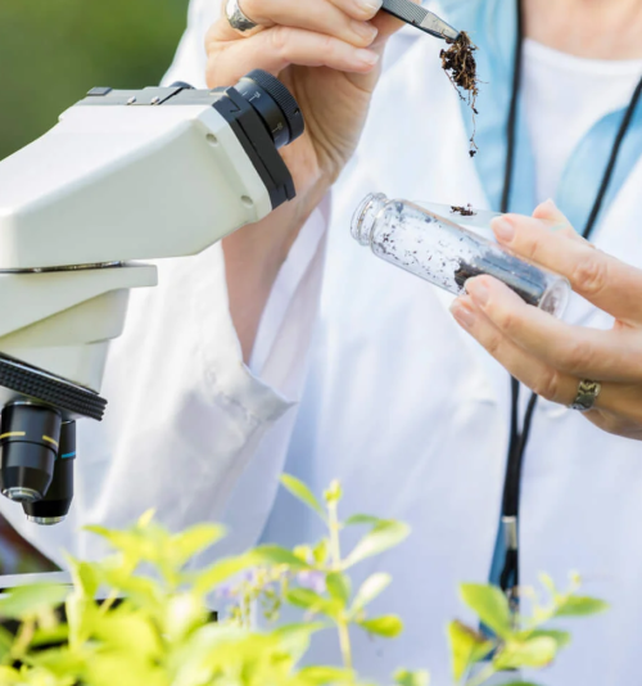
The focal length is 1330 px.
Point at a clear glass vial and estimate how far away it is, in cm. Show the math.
Position in the image: (450, 252)
Edge pixels: (355, 213), (568, 298)
Size in pixels = √((568 - 355)² + (298 - 213)²) = 229 px
Actual size ≈ 8.2 cm
Distance = focal length × actual size / size in pixels = 1330 × 8.2 / 229 = 47.6 cm
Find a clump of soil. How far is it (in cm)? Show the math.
Position in the image: (464, 75)
Edge pixels: (457, 36), (477, 153)
Size in pixels = √((477 - 457)² + (153 - 36)²) = 119 px
Actual size ≈ 4.5 cm
Distance = focal length × actual size / size in pixels = 1330 × 4.5 / 119 = 50.3 cm
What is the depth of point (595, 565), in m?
0.578
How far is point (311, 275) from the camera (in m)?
0.601
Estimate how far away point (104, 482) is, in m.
0.582
